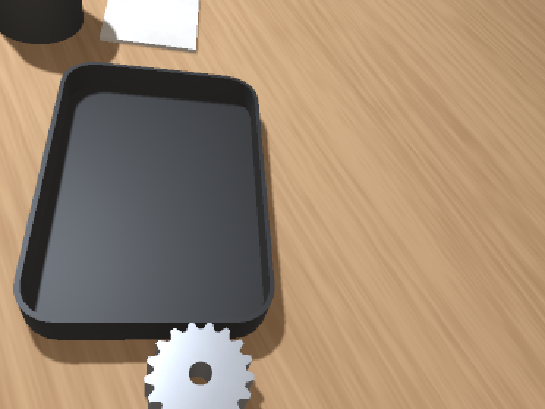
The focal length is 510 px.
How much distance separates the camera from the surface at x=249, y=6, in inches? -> 18.6 inches
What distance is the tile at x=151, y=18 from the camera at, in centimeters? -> 43.0 centimeters
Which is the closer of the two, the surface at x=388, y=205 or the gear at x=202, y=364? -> the gear at x=202, y=364
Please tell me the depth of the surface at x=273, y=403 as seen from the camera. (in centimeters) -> 26.8 centimeters
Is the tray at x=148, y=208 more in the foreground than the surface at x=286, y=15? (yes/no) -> yes
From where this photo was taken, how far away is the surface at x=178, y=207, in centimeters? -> 32.5 centimeters
